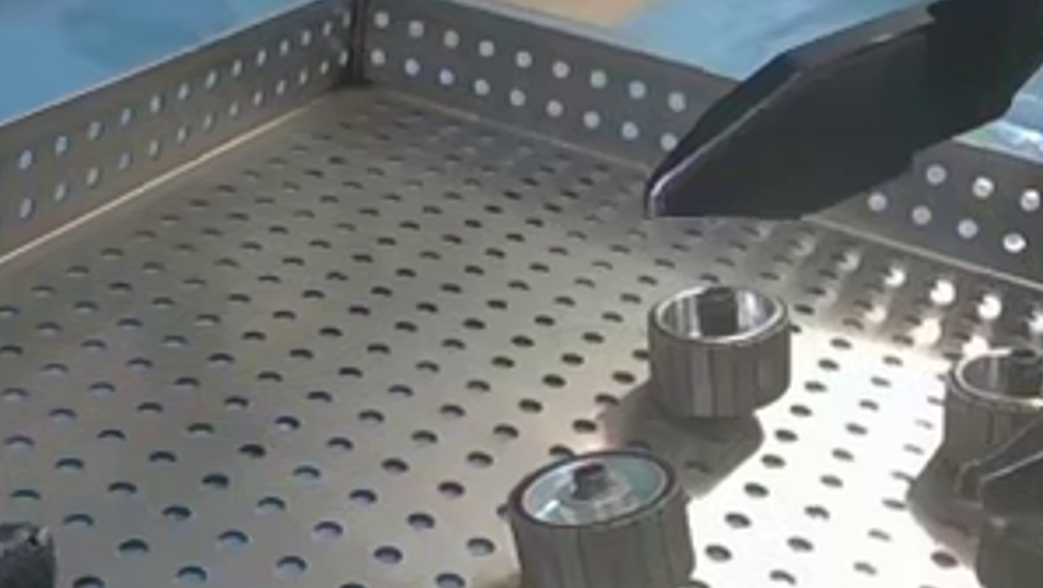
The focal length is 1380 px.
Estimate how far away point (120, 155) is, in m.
0.420
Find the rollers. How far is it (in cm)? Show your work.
Pixel: (607, 533)
Opposite edges: (517, 547), (687, 528)
Span in the image = sqrt((687 - 517)**2 + (547 - 528)**2) = 171 px
Real span ~ 3.3 cm
Depth = focal length * real span / span in the image = 1380 * 3.3 / 171 = 26.6 cm
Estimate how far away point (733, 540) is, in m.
0.306
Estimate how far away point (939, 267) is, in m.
0.437
